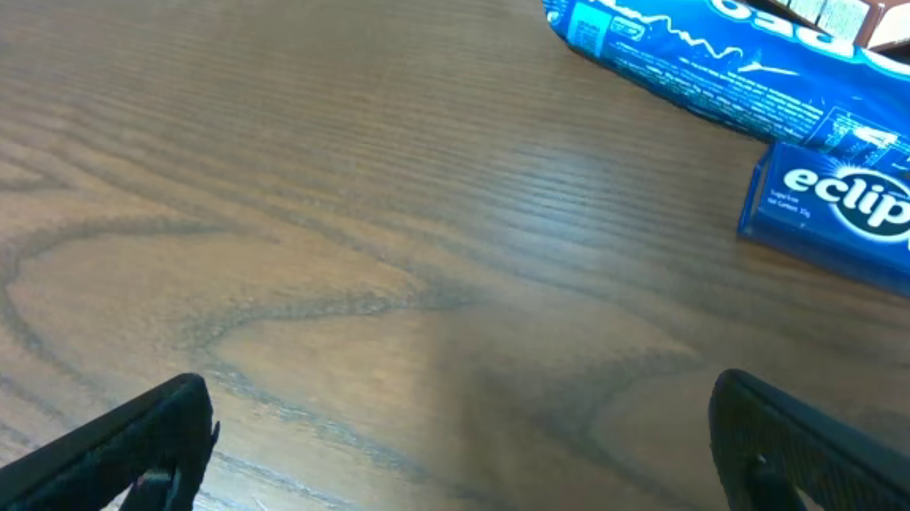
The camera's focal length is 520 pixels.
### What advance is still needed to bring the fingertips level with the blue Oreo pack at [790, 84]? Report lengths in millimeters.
128 mm

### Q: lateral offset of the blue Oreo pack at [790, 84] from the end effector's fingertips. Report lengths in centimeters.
13 cm right

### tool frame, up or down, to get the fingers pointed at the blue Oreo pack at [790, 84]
up

